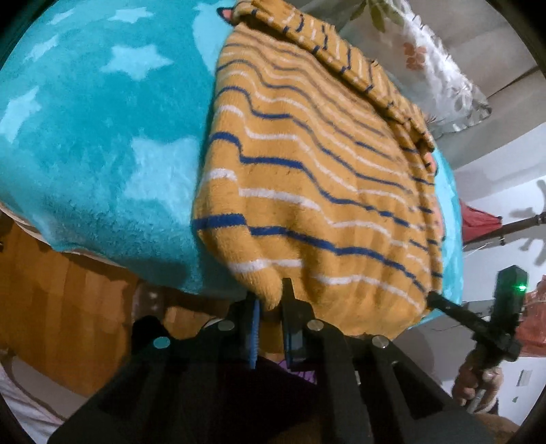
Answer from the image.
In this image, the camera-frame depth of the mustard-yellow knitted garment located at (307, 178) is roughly 127 mm.
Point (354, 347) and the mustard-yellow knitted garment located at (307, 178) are 99 mm apart.
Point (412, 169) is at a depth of 253 mm.
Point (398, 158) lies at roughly 234 mm from the camera.
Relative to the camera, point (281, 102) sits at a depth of 137 mm.
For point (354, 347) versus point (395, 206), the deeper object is point (395, 206).
